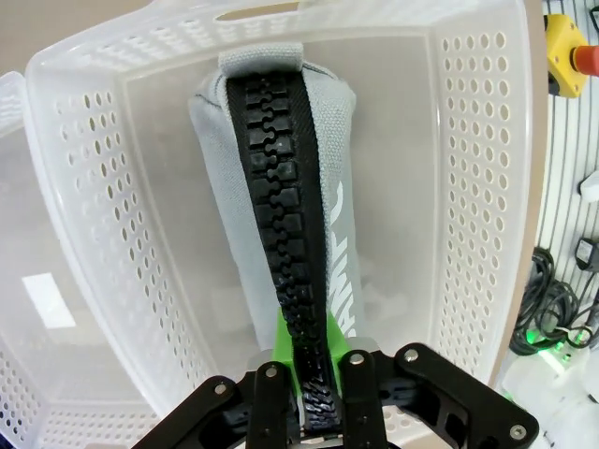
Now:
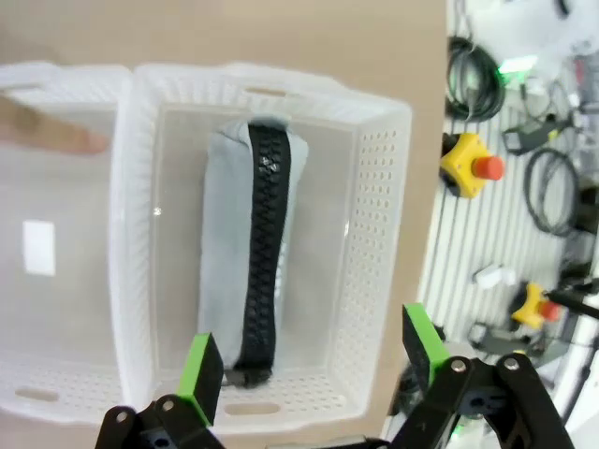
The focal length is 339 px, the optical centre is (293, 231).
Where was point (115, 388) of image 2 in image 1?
hidden
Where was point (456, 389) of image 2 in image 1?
on the gripper
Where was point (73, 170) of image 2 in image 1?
[43, 206]
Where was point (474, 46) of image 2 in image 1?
out of view
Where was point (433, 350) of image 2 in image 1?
on the gripper
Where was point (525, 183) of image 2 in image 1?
out of view
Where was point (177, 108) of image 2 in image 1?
[139, 74]
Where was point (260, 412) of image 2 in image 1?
hidden
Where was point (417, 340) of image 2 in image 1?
on the gripper
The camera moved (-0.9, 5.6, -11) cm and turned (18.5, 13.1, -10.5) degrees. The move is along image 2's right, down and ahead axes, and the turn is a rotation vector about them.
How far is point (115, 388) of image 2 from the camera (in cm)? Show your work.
Same point in image 1: hidden, so can't triangulate
Depth ≈ 25.8 cm
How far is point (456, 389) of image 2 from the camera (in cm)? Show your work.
Same point in image 1: it moves with the camera, so can't triangulate
Depth ≈ 8.0 cm
